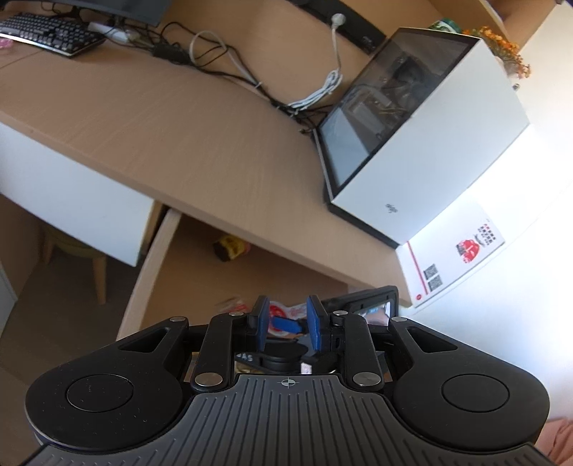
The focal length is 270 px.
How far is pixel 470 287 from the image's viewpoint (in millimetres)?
370

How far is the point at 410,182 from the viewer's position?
16.66 inches

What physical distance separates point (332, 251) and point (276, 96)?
0.531m

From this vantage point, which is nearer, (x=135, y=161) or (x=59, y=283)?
(x=135, y=161)

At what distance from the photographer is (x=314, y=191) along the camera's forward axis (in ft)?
1.628

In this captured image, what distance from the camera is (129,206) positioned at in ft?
0.951

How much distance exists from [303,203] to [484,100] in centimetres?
36.0

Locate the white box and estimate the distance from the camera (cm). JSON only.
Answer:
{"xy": [448, 151], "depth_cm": 37.7}

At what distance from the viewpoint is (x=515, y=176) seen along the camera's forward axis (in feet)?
1.109

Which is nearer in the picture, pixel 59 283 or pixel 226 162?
pixel 226 162

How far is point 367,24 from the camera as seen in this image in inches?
20.79

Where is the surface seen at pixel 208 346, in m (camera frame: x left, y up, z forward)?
(0.024, -0.033, 0.075)

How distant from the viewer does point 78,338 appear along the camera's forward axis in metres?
0.677

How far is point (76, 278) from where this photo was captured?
782 mm

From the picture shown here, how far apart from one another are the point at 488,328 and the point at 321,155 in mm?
489

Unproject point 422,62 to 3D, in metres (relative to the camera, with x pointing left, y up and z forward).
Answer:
(-0.241, 0.319, 0.366)

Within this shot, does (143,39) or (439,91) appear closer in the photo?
(439,91)

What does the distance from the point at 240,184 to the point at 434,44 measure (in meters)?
0.435
